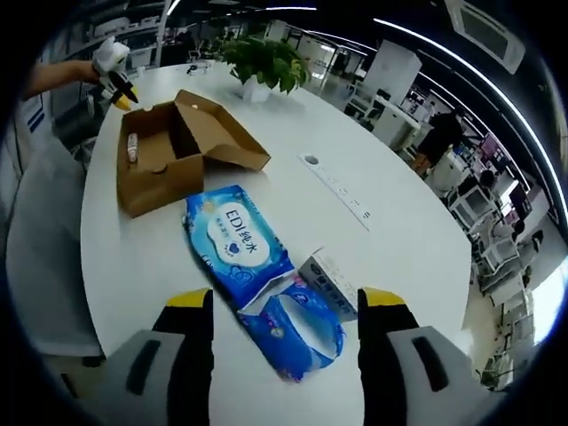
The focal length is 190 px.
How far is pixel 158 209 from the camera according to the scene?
287mm

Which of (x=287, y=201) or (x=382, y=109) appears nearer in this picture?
(x=287, y=201)

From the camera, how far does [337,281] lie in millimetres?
230

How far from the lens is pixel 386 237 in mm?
403

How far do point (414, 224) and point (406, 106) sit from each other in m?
5.359

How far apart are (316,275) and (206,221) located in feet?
0.590

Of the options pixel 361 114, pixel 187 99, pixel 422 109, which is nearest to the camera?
pixel 187 99

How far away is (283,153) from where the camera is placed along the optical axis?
49.5 cm

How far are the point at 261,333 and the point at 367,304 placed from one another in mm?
164

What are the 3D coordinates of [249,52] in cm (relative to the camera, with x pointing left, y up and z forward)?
(12.8, 57.4, 49.5)

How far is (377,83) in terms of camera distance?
3915 mm

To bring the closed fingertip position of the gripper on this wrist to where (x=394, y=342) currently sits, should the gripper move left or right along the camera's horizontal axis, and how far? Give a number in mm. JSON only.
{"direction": "right", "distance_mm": 30}

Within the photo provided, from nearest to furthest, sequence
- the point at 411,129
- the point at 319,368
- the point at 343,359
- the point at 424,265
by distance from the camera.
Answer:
1. the point at 319,368
2. the point at 343,359
3. the point at 424,265
4. the point at 411,129

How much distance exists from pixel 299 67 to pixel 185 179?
64.8 centimetres

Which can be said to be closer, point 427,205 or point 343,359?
point 343,359

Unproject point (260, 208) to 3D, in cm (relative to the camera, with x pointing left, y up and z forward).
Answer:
(4.6, 0.3, 35.6)

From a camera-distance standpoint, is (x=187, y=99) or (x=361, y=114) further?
(x=361, y=114)

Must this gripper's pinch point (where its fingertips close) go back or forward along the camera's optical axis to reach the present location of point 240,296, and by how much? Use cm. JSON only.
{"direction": "forward", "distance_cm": 8.6}

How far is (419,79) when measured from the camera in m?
3.343

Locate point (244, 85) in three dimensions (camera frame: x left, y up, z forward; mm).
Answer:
(168, 518, 643)

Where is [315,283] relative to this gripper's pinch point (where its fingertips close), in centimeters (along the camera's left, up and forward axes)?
(-3.4, -5.2, 12.7)

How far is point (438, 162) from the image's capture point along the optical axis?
1.928 m

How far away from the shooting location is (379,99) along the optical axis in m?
2.461

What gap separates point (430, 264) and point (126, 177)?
70.3 centimetres

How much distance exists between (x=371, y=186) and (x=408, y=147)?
2.611m

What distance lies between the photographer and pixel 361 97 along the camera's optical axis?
8.592ft

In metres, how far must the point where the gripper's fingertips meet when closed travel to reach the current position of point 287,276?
0.123
